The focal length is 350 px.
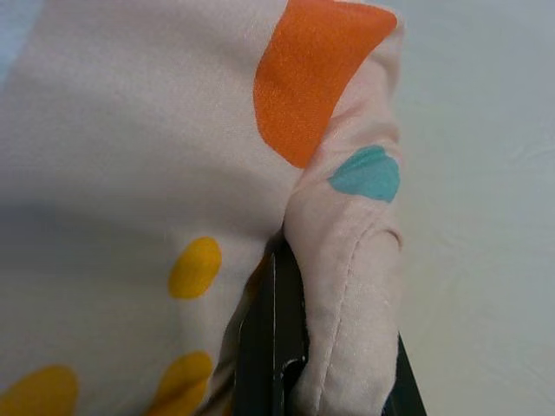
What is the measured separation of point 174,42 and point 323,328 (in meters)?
0.059

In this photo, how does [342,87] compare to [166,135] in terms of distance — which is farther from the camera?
[342,87]

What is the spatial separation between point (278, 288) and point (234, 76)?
4.5 centimetres

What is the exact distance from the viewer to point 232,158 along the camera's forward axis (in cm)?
7.4

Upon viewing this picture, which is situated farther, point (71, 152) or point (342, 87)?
point (342, 87)

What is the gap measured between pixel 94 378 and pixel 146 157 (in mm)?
41

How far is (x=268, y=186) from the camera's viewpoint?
0.266 ft

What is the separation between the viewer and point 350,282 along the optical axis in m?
0.064

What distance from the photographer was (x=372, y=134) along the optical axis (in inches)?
3.86

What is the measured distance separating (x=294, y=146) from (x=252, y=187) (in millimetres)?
15

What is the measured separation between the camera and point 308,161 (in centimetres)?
8.7

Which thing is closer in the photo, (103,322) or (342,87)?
(103,322)

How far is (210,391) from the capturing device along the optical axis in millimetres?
73

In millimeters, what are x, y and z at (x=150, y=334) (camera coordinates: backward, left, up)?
(-69, 25, -26)

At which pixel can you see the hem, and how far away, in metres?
[342,261], 0.067 metres

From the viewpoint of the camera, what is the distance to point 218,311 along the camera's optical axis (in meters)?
0.077

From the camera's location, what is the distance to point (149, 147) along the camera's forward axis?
64 mm

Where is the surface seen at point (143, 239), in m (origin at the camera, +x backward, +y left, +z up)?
(-0.068, 0.026, -0.007)
